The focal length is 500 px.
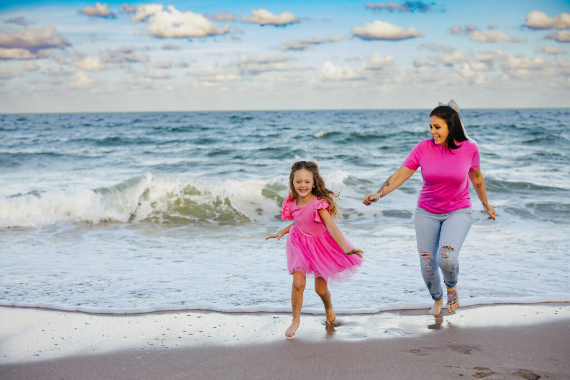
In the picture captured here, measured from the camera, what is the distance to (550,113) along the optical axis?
64750 mm

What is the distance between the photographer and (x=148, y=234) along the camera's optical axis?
845 cm

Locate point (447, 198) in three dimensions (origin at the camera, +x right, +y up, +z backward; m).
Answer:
(1.31, -0.07, -4.03)

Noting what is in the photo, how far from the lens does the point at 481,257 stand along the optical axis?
6277 millimetres

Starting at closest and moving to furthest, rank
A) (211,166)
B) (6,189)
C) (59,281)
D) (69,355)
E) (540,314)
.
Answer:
(69,355) → (540,314) → (59,281) → (6,189) → (211,166)

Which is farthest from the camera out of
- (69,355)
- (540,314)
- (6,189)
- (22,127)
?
(22,127)

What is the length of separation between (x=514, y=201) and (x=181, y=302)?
870 cm

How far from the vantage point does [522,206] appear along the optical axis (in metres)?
10.1

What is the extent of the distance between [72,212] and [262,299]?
665cm

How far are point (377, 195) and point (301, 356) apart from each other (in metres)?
1.37

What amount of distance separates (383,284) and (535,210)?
5.99 meters

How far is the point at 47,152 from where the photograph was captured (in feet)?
69.2

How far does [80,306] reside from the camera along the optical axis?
4586 millimetres

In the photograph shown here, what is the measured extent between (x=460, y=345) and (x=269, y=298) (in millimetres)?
1860

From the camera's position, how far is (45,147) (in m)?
23.4

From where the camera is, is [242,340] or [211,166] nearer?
[242,340]

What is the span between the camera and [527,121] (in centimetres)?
4059

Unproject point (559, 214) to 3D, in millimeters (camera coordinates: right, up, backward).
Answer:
(5175, -461, -9430)

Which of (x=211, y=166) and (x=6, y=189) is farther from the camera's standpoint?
(x=211, y=166)

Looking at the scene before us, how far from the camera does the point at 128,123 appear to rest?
43.7m

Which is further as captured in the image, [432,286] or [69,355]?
[432,286]

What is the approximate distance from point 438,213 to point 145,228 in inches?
245

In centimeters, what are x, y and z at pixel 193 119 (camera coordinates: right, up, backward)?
(-966, 745, -5278)
